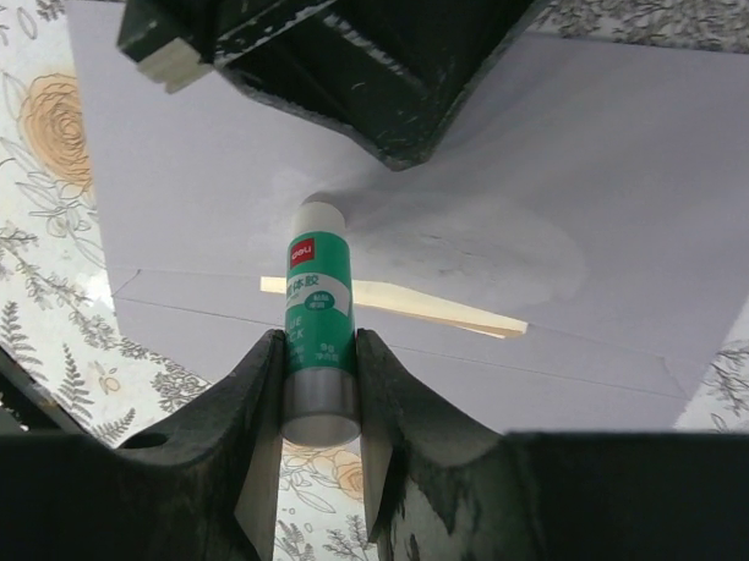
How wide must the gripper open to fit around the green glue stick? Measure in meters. 0.018 m
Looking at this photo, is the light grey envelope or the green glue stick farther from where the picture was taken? the light grey envelope
